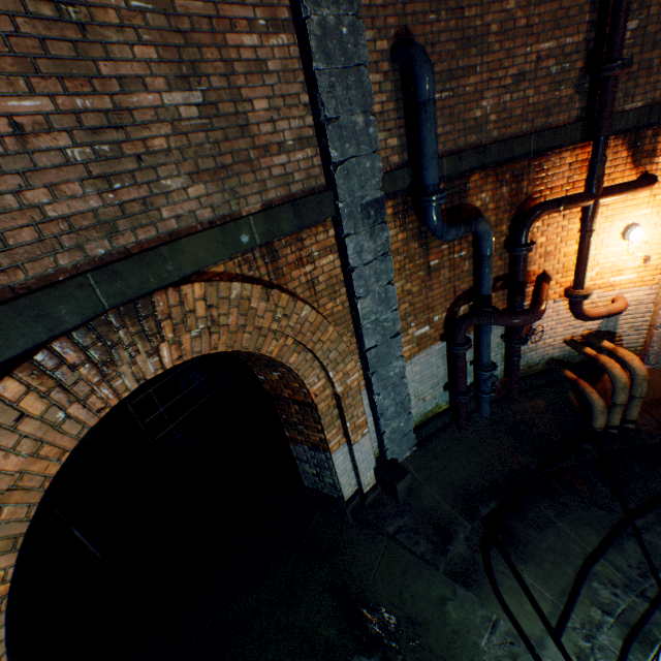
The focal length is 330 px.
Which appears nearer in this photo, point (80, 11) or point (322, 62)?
point (80, 11)

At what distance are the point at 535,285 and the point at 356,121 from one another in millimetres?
3809

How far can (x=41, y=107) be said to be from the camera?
76.5 inches

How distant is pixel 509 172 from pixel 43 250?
17.7 ft

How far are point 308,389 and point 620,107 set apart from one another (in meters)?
5.75

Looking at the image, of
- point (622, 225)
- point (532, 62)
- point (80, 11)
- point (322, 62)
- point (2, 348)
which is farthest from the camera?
point (622, 225)

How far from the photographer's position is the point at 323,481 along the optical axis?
539 centimetres

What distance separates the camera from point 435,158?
147 inches

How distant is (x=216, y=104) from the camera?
2.72 metres

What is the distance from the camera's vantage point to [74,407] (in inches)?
87.6

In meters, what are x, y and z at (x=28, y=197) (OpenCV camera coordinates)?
(-1.77, -0.78, 1.94)

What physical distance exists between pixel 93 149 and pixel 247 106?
135cm

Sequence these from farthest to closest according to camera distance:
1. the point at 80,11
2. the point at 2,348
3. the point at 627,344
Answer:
1. the point at 627,344
2. the point at 80,11
3. the point at 2,348

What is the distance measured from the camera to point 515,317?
4520mm

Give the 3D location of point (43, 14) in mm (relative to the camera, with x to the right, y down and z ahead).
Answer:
(-1650, -1816, 1902)

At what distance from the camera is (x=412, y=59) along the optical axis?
338 centimetres

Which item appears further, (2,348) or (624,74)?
(624,74)

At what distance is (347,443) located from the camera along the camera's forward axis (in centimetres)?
498

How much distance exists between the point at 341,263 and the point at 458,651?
4.78 meters

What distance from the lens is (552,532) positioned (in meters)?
4.68

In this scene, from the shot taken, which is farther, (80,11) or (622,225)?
(622,225)

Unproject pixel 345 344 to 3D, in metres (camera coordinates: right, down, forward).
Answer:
(0.19, 0.18, 4.20)

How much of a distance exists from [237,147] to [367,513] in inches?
205
